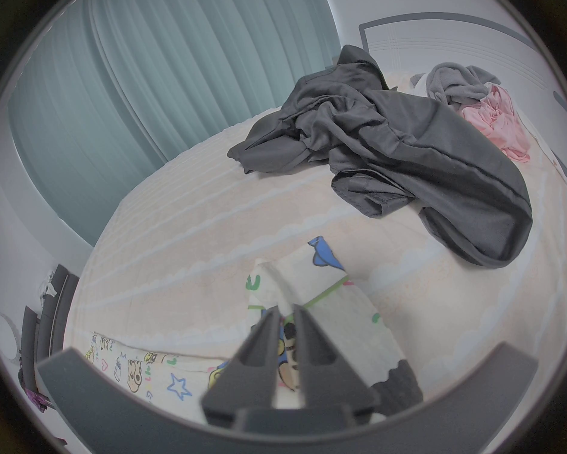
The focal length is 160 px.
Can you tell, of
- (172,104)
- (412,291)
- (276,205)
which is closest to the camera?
(412,291)

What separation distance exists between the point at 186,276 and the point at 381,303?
194 mm

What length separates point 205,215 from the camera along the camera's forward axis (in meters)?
0.229

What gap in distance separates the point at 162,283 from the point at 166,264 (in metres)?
0.032

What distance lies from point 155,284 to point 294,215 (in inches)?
8.17

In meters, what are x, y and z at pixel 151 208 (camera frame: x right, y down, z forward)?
(-0.382, -0.052, 0.364)

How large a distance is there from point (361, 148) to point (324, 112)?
6.3 centimetres

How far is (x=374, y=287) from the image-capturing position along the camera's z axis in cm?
9.7

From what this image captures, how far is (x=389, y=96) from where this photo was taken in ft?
0.398

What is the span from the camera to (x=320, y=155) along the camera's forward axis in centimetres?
19.8

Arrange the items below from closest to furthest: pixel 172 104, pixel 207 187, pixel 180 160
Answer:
pixel 207 187 → pixel 180 160 → pixel 172 104

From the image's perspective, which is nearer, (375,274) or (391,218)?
(375,274)

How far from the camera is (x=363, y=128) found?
0.448 feet

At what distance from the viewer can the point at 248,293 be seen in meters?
0.126

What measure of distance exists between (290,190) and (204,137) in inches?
47.24

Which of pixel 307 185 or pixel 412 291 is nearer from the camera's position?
pixel 412 291

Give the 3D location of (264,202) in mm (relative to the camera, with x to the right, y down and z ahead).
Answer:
(-25, -32, 200)

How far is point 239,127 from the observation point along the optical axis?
2.099ft

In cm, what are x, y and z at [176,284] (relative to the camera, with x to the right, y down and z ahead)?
(-12.8, 6.9, 15.8)

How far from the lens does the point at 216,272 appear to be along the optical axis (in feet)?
0.496

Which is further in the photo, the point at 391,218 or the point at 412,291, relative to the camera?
the point at 391,218

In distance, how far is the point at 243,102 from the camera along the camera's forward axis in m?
0.931

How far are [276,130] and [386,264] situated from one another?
0.721 ft
